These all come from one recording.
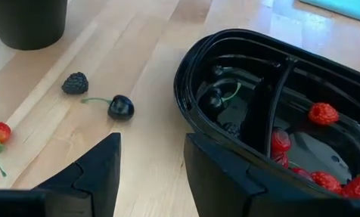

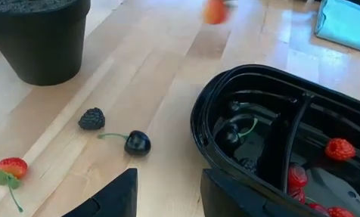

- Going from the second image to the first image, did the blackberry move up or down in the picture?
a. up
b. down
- a.
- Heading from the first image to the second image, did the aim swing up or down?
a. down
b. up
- b.
